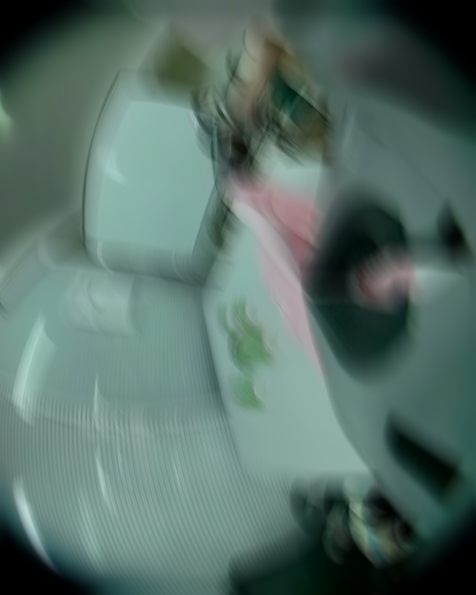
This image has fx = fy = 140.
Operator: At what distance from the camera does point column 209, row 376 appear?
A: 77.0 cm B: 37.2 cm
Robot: A: 77.0 cm
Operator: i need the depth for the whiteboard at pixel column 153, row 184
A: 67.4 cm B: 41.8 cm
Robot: A: 67.4 cm
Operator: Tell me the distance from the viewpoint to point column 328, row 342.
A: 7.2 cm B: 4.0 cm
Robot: A: 7.2 cm
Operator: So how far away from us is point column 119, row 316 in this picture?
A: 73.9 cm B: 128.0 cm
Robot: A: 73.9 cm
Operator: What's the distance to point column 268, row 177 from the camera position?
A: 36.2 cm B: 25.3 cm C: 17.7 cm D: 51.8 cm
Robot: D: 51.8 cm
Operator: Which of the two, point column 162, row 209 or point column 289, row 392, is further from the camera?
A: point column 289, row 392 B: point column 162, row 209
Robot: B: point column 162, row 209
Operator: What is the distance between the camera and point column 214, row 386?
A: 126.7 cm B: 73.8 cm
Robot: B: 73.8 cm
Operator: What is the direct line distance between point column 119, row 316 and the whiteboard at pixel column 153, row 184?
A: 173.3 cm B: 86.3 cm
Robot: B: 86.3 cm
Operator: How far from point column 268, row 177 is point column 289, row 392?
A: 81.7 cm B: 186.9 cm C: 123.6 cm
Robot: A: 81.7 cm
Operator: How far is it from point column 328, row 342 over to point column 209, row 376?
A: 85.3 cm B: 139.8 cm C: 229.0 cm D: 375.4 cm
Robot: A: 85.3 cm
